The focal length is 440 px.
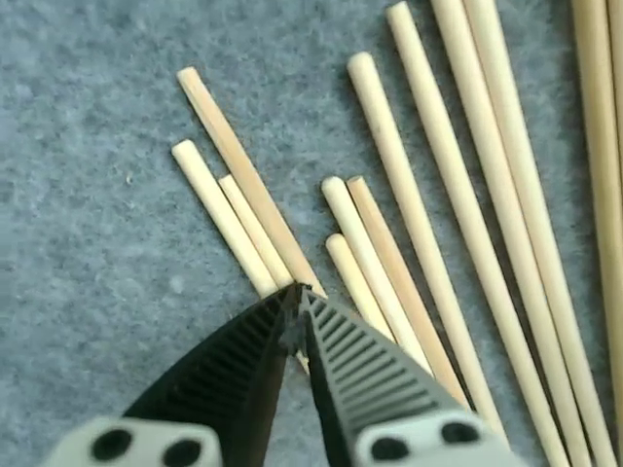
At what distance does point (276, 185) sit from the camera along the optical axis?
0.12 meters

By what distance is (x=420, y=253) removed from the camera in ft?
0.42

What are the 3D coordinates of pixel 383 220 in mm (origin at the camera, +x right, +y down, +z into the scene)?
(20, -4, 125)

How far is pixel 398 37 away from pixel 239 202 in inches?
2.29

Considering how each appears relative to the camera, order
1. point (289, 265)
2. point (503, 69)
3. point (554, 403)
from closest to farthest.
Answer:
point (503, 69), point (289, 265), point (554, 403)

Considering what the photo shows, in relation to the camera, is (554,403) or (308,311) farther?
(554,403)

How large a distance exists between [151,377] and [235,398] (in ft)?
0.23

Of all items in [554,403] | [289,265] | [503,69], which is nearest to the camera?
[503,69]

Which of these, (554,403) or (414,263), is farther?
(554,403)

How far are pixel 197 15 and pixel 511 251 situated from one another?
10.6 cm

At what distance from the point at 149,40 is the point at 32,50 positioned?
2.9cm

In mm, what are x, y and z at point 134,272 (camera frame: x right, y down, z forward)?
(-52, 11, 130)

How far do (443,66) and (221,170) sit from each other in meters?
0.06

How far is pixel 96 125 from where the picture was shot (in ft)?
0.37

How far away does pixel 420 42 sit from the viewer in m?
0.11

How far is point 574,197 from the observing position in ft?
0.42

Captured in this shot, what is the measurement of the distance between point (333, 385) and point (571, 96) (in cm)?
9.6

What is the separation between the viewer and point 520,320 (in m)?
0.14

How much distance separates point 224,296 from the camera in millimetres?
134

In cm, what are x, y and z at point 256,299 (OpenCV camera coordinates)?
(-1.7, 1.9, 13.4)

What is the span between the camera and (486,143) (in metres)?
0.12

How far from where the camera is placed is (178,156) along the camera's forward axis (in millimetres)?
115
